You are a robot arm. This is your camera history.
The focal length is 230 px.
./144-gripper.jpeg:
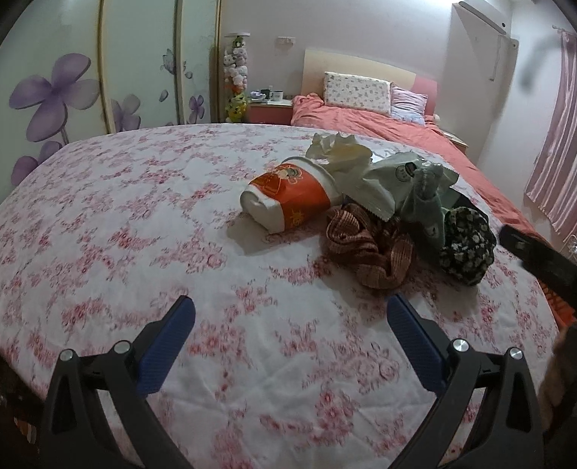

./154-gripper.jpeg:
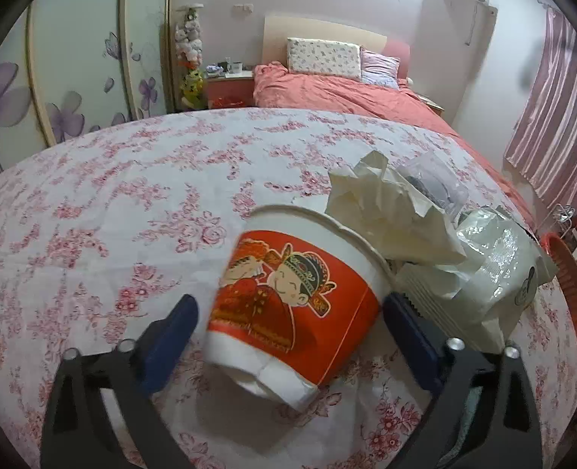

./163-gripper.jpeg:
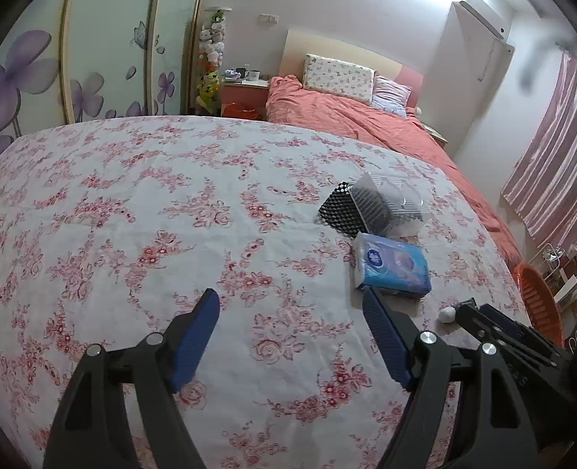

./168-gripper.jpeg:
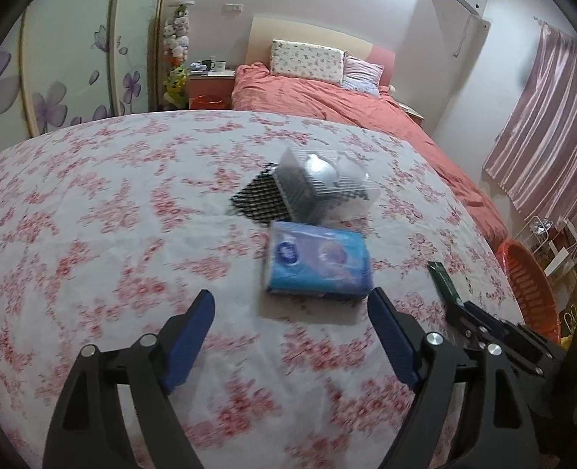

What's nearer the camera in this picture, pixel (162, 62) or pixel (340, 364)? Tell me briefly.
pixel (340, 364)
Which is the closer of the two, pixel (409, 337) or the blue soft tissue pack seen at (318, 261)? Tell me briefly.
That would be pixel (409, 337).
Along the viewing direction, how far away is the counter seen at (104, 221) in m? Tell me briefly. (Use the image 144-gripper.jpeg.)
Estimated at 0.22 meters.
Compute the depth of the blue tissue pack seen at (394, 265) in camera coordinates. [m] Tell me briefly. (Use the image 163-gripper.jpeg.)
Somewhere near 0.19 meters.
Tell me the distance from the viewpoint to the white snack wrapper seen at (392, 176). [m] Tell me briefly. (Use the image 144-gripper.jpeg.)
0.20 meters.
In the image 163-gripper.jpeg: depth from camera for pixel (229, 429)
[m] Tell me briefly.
Somewhere near 0.10 meters.
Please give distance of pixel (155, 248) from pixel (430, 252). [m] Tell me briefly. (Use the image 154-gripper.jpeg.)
Around 0.17 meters.
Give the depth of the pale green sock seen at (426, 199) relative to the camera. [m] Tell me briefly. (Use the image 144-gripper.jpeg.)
About 0.17 meters.
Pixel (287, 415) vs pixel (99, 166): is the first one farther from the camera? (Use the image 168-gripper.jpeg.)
no
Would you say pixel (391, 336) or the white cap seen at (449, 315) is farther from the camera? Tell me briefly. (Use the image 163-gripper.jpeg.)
The white cap seen at (449, 315) sits farther back.
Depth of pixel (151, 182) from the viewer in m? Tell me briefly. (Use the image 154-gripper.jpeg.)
Pixel (151, 182) sits about 0.19 meters away.
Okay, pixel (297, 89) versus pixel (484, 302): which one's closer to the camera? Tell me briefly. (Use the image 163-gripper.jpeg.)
Pixel (484, 302) sits closer.
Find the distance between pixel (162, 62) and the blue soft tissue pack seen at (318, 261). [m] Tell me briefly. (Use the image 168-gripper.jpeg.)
I get 2.31 meters.
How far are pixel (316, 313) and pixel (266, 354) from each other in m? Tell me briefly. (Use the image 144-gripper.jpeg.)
Approximately 0.05 meters.
